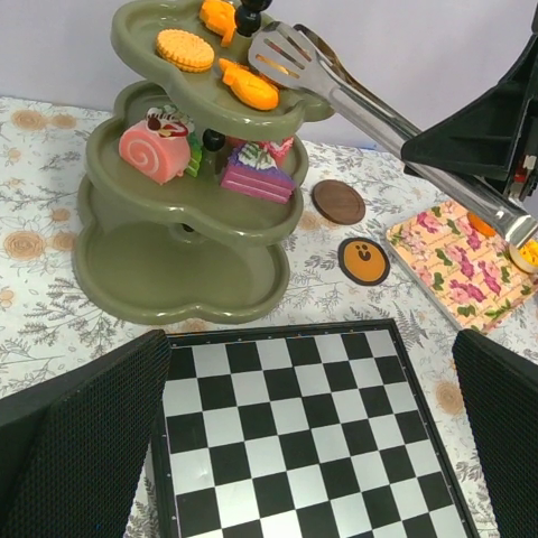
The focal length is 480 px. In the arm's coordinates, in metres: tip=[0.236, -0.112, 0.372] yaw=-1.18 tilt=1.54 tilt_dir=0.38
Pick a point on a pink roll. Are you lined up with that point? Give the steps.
Pink roll: pixel (155, 154)
Spot straight below the gripper: (164, 527)
Error right in the image ≈ -0.081 m
Error up in the image ≈ 0.276 m
Image right, in the arm's axes = (cos(yaw), sin(yaw)) = (cos(-1.18), sin(-1.18)) = (0.381, -0.925)
Image up, in the arm's axes = (-sin(yaw), cos(yaw)) = (0.925, 0.381)
Move = error right × image right + error up × image up = -0.081 × (0.381, -0.925) + 0.276 × (0.925, 0.381) = (0.224, 0.180) m
Goal = tip + move = (0.236, -0.112) + (0.224, 0.180) = (0.460, 0.068) m
Distance to move = √(0.224² + 0.180²) = 0.287 m
Lined up (within 0.02 m)? 0.287 ≥ 0.02, so no
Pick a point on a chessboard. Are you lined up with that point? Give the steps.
Chessboard: pixel (296, 447)
Spot straight below the gripper: (164, 527)
Error right in the image ≈ 0.114 m
Error up in the image ≈ 0.081 m
Image right, in the arm's axes = (cos(yaw), sin(yaw)) = (cos(-1.18), sin(-1.18)) = (0.381, -0.925)
Image up, in the arm's axes = (-sin(yaw), cos(yaw)) = (0.925, 0.381)
Move = error right × image right + error up × image up = 0.114 × (0.381, -0.925) + 0.081 × (0.925, 0.381) = (0.118, -0.075) m
Goal = tip + move = (0.236, -0.112) + (0.118, -0.075) = (0.354, -0.187) m
Distance to move = √(0.118² + (-0.075)²) = 0.140 m
Lined up (within 0.02 m)? 0.140 ≥ 0.02, so no
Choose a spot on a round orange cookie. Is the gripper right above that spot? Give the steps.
Round orange cookie: pixel (184, 49)
Spot straight below the gripper: (164, 527)
Error right in the image ≈ -0.076 m, ignoring height (the point only appears right of the landing spot because of the viewpoint)
Error up in the image ≈ 0.307 m
Image right, in the arm's axes = (cos(yaw), sin(yaw)) = (cos(-1.18), sin(-1.18)) = (0.381, -0.925)
Image up, in the arm's axes = (-sin(yaw), cos(yaw)) = (0.925, 0.381)
Move = error right × image right + error up × image up = -0.076 × (0.381, -0.925) + 0.307 × (0.925, 0.381) = (0.255, 0.187) m
Goal = tip + move = (0.236, -0.112) + (0.255, 0.187) = (0.491, 0.075) m
Distance to move = √(0.255² + 0.187²) = 0.316 m
Lined up (within 0.02 m)? 0.316 ≥ 0.02, so no
